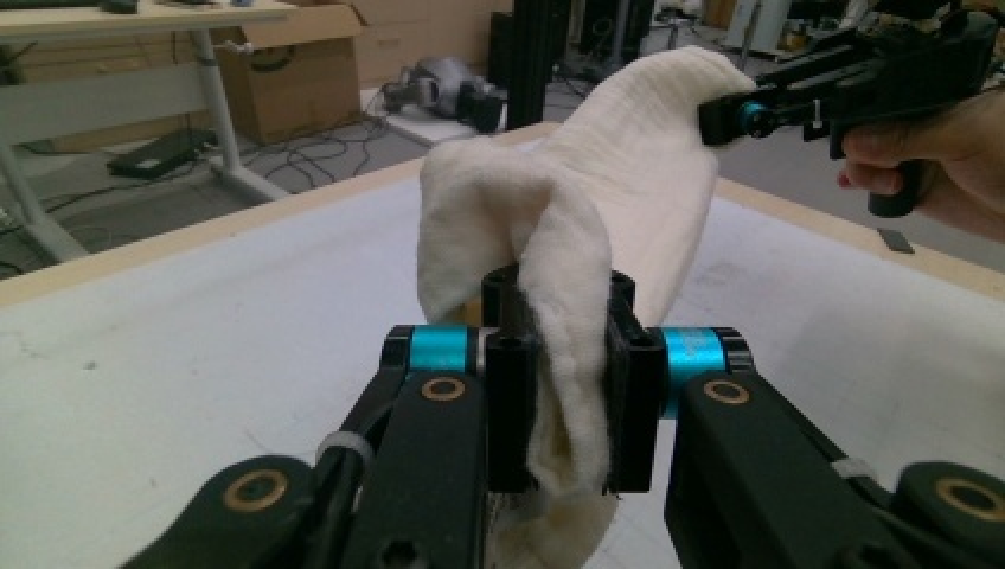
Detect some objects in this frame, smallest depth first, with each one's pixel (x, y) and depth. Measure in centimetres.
white desk: [131, 375], 28.5 cm
white desk: [31, 112], 138.7 cm
brown cardboard box: [69, 60], 187.1 cm
brown cardboard box: [299, 79], 221.0 cm
brown cardboard box: [385, 50], 285.5 cm

